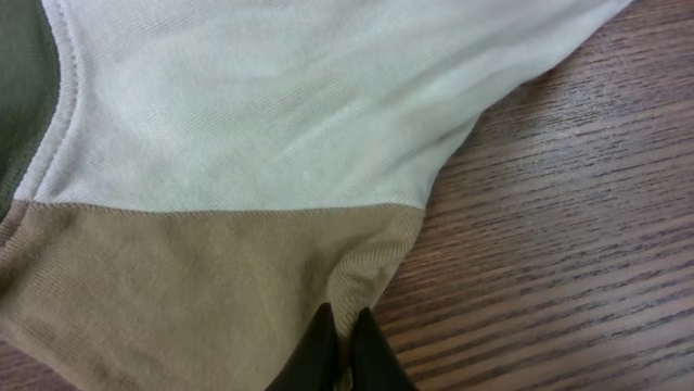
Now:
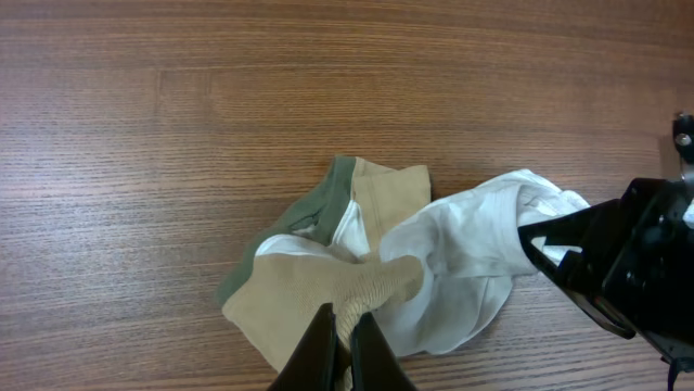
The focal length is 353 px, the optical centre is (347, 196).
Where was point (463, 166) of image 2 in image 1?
out of view
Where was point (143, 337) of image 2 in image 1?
out of view
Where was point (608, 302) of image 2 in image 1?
moved
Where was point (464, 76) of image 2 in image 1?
out of view
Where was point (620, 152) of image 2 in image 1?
out of view
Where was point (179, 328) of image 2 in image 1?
out of view
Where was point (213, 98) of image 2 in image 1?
out of view
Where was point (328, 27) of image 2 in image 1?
out of view
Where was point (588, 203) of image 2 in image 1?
out of view
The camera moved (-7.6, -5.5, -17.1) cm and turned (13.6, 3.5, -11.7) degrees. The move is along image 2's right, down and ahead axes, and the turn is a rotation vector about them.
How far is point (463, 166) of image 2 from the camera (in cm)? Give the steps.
Match in image 1: out of view, so can't triangulate
Depth ≈ 29.5 cm
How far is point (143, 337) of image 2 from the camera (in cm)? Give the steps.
Match in image 1: out of view, so can't triangulate
Depth ≈ 23.2 cm
